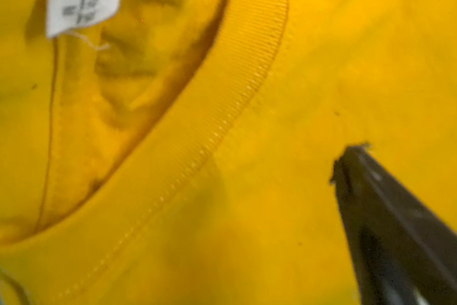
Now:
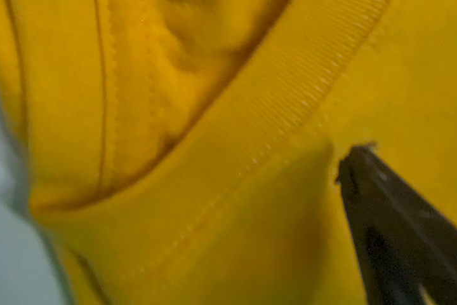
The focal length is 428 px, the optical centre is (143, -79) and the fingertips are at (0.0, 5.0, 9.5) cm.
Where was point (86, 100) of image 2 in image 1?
[35, 158]
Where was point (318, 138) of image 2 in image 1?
[211, 180]
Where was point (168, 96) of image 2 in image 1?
[99, 149]
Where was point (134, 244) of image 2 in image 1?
[63, 269]
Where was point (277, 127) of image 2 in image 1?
[180, 171]
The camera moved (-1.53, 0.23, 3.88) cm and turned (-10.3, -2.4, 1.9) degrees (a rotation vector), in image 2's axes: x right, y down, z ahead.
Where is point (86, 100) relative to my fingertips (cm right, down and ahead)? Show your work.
Match in image 1: (35, 158)
Lens distortion: small, but non-square pixels can throw off triangulation
Depth by eye ~ 9.5 cm
Right of the camera ~ -1.3 cm
Down from the camera ~ 3.7 cm
Offset = (right, down, depth) - fingertips = (-1.3, 3.7, 9.5) - (0.0, 5.0, 9.5) = (-1.3, -1.3, 0.0) cm
If I closed now, would that point be between the fingertips? maybe
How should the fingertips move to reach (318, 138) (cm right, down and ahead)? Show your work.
Match in image 1: (211, 180)
Lens distortion: small
Without the rotation = (211, 180) rotated by (10.3, 2.4, -1.9) degrees = (230, 83)
Shift in x = 230 - 318 = -88 px
Pixels from centre = 230 - 143 = 87 px
Depth = (focal length * move right - pixels from centre * move ahead) / shift = (428 * (-1.53) - 87 * 3.88) / (-88) = (-654.84 - 337.56) / (-88) = -992.4 / (-88) = 11.3 cm
Right of the camera ~ 4.6 cm
Down from the camera ~ 5.4 cm
Offset = (right, down, depth) - fingertips = (4.6, 5.4, 11.3) - (0.0, 5.0, 9.5) = (4.6, 0.4, 1.8) cm
If I closed now, would that point be between the fingertips? maybe
